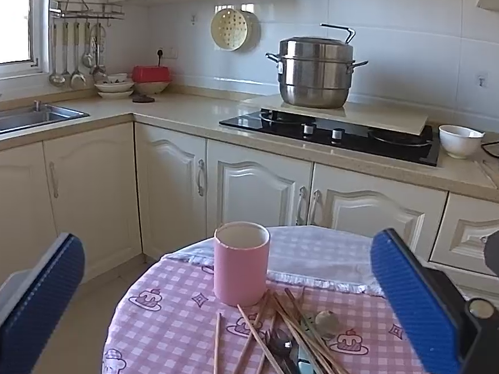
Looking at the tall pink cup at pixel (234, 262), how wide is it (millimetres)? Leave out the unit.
76
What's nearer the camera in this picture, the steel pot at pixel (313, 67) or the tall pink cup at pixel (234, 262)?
tall pink cup
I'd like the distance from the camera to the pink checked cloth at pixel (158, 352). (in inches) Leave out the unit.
15
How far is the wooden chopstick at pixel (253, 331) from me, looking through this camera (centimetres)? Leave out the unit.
42
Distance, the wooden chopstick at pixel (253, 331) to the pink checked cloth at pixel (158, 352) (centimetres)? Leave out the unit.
13
